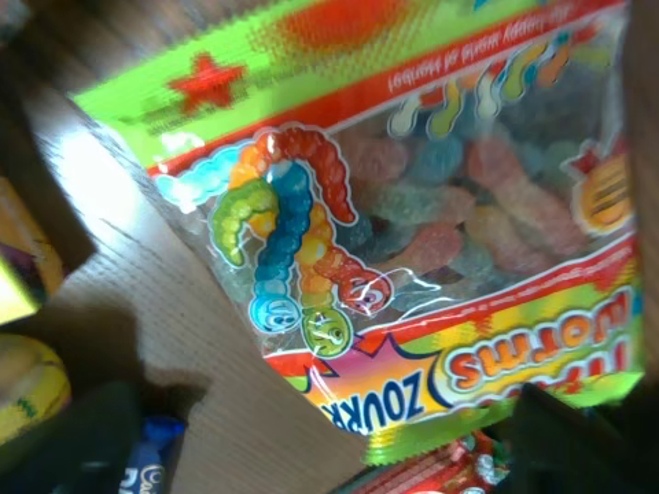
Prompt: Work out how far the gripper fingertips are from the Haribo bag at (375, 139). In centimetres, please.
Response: 6.8 cm

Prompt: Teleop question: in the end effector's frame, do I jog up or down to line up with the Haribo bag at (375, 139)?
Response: up

